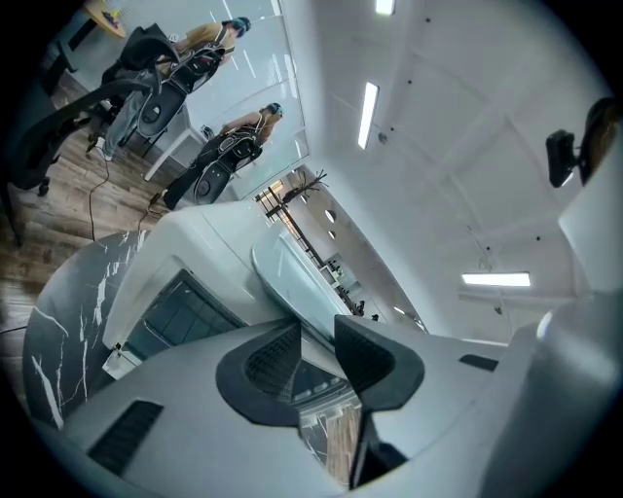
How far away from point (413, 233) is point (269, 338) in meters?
3.94

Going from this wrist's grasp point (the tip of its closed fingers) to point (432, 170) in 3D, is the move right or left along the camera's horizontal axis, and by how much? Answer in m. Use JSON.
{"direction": "right", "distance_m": 2.217}

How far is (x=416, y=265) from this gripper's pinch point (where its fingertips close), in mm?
3976

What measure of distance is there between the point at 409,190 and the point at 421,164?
63.1 centimetres

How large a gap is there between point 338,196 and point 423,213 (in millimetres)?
2008

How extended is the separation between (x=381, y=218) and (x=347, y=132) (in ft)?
7.09

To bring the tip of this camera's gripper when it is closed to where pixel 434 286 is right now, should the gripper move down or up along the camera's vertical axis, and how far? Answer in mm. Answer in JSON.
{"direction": "down", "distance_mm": 940}

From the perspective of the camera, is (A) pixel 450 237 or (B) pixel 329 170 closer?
(A) pixel 450 237

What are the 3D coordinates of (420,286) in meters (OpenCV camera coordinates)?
(2.577, 0.955, 3.078)

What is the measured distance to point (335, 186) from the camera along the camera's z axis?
3.49 metres

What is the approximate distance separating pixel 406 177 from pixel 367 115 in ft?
5.22

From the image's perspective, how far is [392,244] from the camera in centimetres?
325.9

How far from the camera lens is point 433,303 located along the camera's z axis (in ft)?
9.81

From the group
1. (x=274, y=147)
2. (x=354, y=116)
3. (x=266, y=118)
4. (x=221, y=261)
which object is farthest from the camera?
(x=274, y=147)

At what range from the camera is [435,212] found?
254.6cm

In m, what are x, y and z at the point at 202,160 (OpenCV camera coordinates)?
(-0.992, -0.775, 1.021)

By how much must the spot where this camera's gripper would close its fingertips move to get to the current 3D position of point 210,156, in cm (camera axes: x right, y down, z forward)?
(-91.5, -85.7, 90.6)

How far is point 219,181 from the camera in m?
1.21

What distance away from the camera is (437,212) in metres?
2.50

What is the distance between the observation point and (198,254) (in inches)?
2.61

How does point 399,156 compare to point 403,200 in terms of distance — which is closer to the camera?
point 399,156

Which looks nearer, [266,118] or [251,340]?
[251,340]

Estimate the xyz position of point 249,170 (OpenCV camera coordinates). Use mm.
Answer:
(-1416, -1693, 2883)

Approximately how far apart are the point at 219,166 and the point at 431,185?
11.236 ft

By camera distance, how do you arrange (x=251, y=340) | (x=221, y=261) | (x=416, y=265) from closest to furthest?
1. (x=251, y=340)
2. (x=221, y=261)
3. (x=416, y=265)

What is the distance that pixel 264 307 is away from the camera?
0.329ft

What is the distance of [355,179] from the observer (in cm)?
361.2
